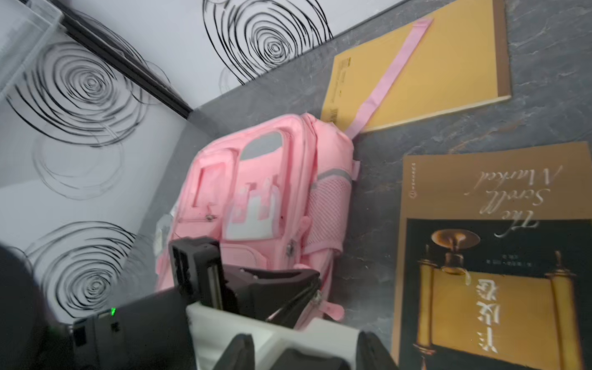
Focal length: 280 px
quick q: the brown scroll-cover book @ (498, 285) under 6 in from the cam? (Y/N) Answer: N
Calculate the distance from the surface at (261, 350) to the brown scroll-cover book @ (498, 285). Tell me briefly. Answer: About 8.0 in, straight-line.
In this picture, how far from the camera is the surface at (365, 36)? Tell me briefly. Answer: I'd say 19.5 in.
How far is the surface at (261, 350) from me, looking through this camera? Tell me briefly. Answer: 4.3 in, roughly.
